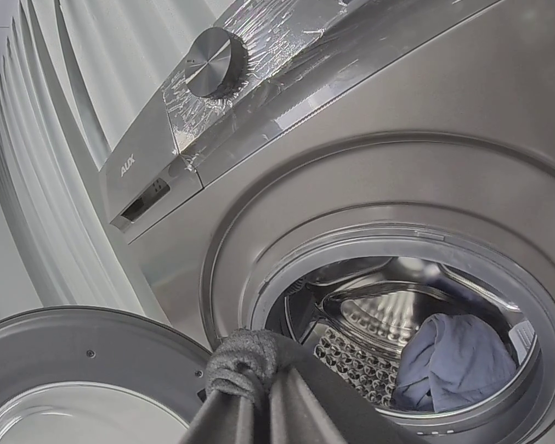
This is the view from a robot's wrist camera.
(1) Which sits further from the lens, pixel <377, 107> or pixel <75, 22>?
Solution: Pixel <75, 22>
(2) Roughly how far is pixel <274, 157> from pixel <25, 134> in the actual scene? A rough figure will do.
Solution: 2060 millimetres
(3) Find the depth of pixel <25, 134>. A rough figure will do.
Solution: 1384 millimetres
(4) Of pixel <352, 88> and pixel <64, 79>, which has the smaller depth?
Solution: Pixel <352, 88>
